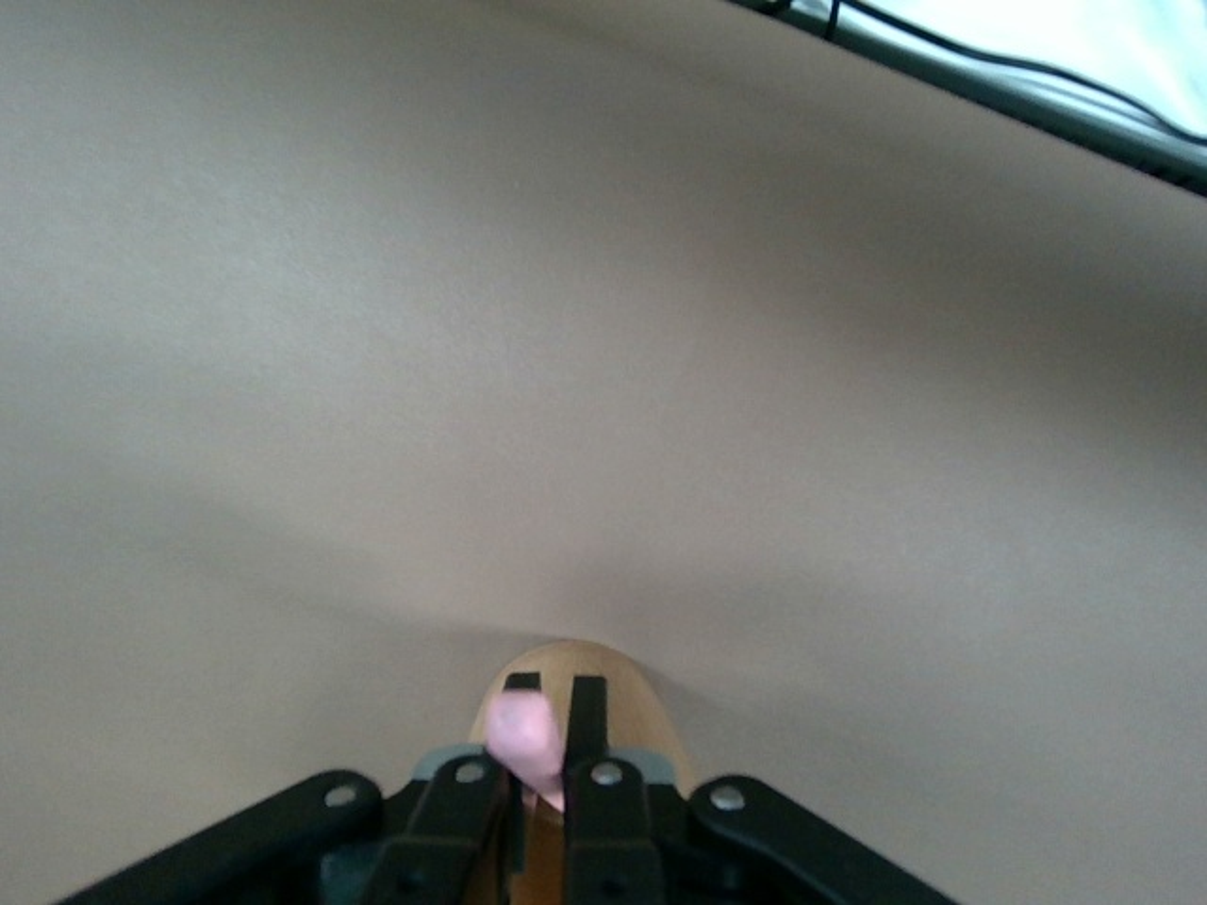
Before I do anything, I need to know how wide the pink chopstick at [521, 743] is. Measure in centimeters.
1.4 centimeters.
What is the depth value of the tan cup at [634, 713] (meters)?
0.289 meters.
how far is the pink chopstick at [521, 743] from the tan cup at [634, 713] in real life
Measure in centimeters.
17.0 centimeters.
